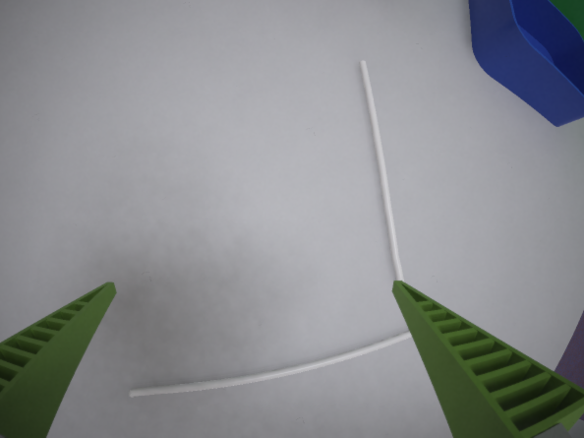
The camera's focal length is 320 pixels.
From the fingertips, the distance to the bin at x=524, y=61 comes to 36 centimetres.
In the pointing direction, the distance still to close between the jaws and point x=53, y=234 is 9 centimetres.
You point straight at point x=129, y=347 after moving 10 centimetres to the left and 10 centimetres down.
In the photo, point x=53, y=234 is found to the left of the gripper.
